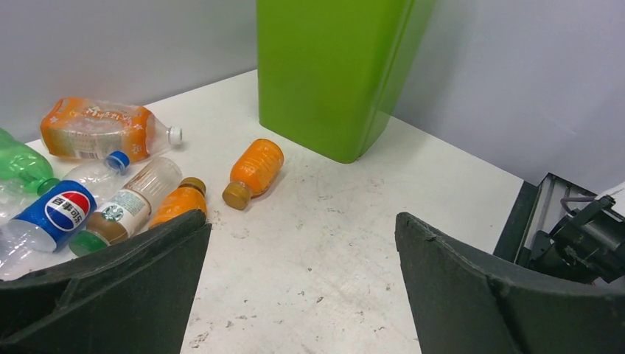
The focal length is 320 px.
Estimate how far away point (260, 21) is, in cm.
53.1
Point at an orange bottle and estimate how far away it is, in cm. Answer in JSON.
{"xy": [256, 166], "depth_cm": 49.2}
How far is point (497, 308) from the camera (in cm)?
6.7
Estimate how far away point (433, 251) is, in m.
0.102
